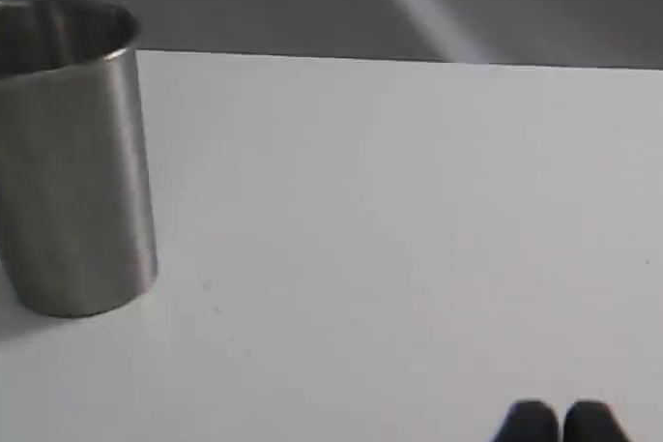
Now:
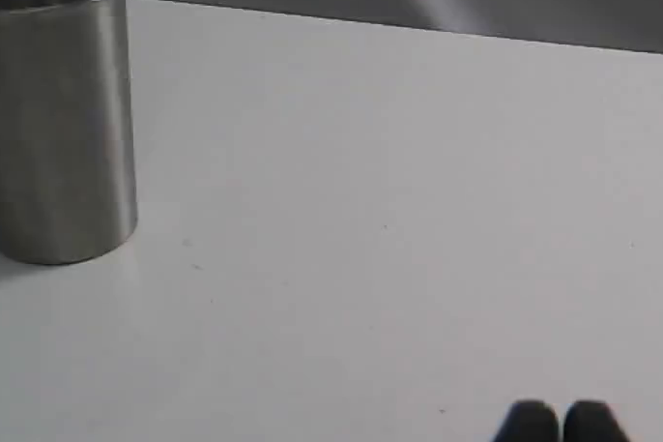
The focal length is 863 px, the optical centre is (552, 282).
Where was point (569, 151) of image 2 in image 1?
[578, 173]
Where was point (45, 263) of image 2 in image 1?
[71, 315]
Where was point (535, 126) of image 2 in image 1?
[544, 150]
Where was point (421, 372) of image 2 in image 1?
[441, 403]
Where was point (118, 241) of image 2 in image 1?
[141, 289]
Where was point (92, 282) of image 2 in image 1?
[116, 332]
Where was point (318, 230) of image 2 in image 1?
[334, 267]
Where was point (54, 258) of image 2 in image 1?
[79, 310]
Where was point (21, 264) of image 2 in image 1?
[48, 318]
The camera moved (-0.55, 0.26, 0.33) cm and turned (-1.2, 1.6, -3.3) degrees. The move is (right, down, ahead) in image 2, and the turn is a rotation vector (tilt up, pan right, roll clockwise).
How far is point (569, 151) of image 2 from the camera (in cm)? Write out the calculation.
Same point in image 1: (578, 173)
Lens distortion: small
Without the rotation = (578, 173) rotated by (1.2, -1.6, 3.3) degrees = (561, 156)
Shift in x = 561 - 569 = -8 px, too small to triangulate
Depth by eye ≈ 54.5 cm
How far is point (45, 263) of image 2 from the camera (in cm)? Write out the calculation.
Same point in image 1: (71, 315)
Lens distortion: small
Without the rotation = (71, 315) rotated by (1.2, -1.6, 3.3) degrees = (38, 268)
Shift in x = 38 - 45 = -7 px, too small to triangulate
Depth by eye ≈ 37.3 cm
